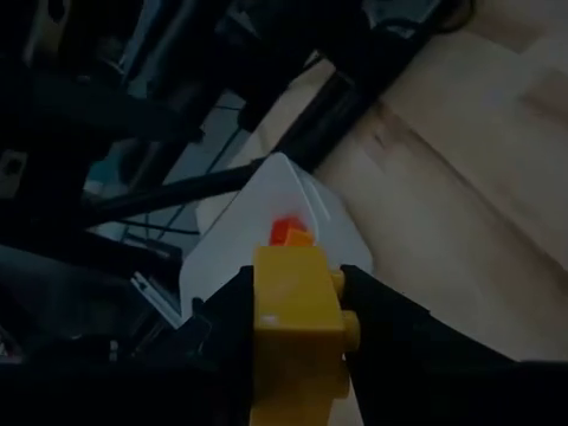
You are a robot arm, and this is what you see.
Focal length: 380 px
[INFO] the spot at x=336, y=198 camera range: 39 centimeters
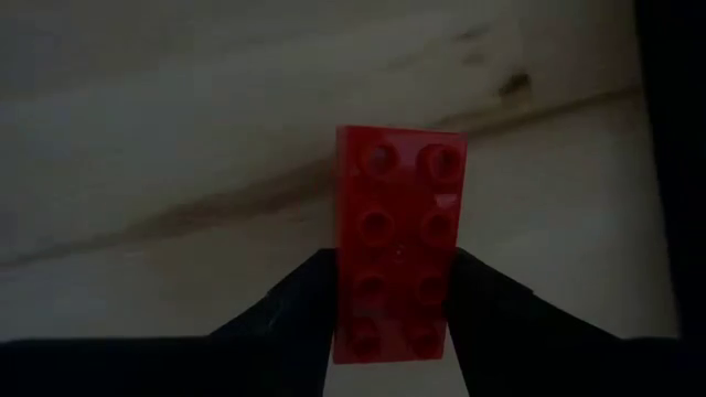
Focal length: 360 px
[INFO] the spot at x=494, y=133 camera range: 14 centimeters
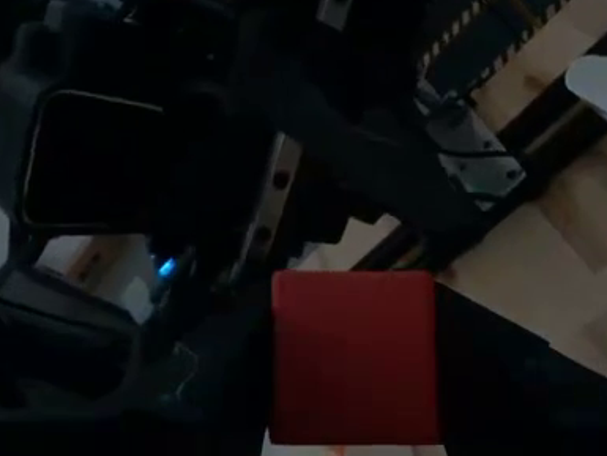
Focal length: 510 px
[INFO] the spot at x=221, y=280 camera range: 18 centimeters
